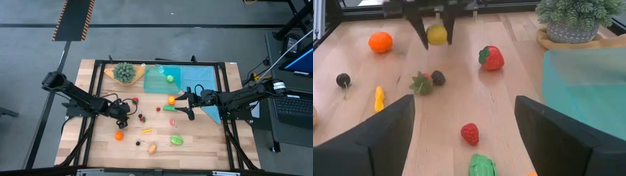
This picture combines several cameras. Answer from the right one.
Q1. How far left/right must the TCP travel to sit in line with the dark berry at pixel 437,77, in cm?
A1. 2.8 cm left

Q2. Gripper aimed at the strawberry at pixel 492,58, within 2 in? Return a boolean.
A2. False

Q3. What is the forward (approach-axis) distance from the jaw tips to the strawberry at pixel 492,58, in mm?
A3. About 265 mm

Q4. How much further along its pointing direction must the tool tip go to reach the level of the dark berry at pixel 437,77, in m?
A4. About 0.240 m

